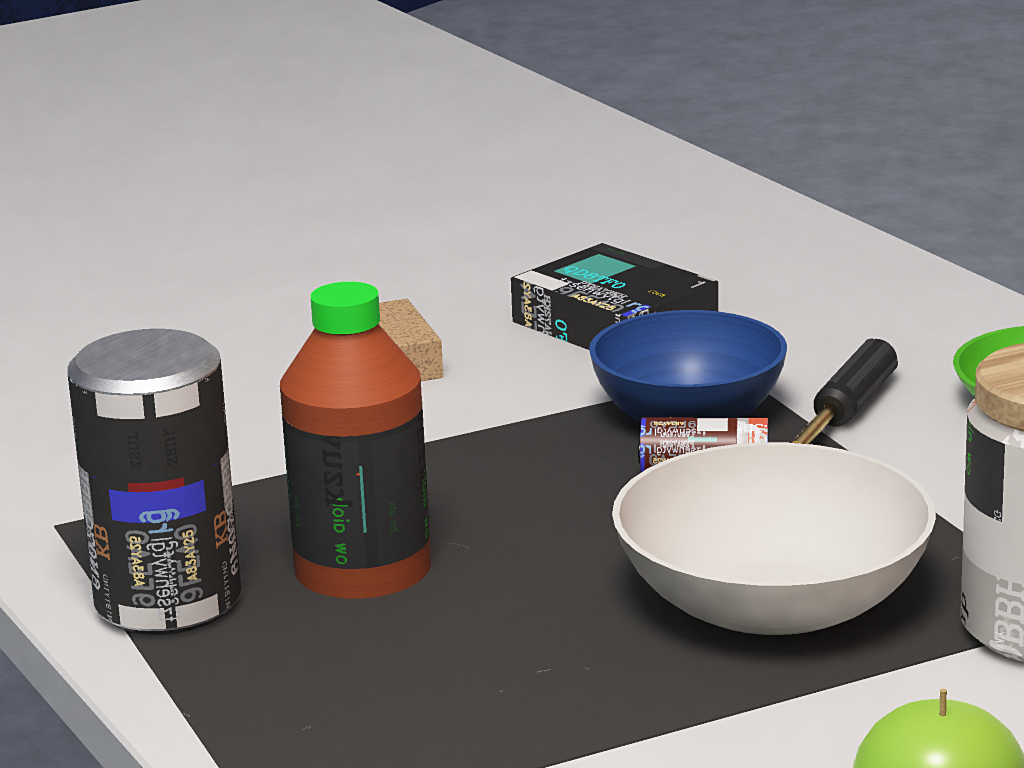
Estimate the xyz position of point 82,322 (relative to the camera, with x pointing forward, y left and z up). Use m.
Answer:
(1.516, 0.245, 0.035)

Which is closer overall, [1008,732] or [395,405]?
[1008,732]

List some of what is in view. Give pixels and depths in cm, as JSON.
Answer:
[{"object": "bottle", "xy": [355, 452], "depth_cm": 116.5}, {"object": "bowl", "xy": [688, 360], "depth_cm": 139.0}]

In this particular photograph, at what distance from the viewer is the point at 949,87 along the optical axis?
4156 millimetres

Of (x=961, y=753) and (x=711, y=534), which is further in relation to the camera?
(x=711, y=534)

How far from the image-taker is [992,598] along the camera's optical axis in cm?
111.1

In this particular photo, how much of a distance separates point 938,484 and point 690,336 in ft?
0.569

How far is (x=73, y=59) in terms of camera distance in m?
2.005

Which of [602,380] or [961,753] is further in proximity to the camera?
[602,380]

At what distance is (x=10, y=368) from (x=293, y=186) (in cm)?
31.6

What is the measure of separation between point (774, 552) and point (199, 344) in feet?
0.910

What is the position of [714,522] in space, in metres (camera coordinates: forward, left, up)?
(1.215, -0.093, -0.063)

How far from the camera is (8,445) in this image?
1364 millimetres

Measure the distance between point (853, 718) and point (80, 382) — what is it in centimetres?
35.4

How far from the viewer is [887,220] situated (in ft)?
11.877

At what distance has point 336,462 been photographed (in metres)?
1.168

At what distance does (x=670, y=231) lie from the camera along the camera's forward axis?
5.298 ft

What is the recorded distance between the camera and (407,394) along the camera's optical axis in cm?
116.9
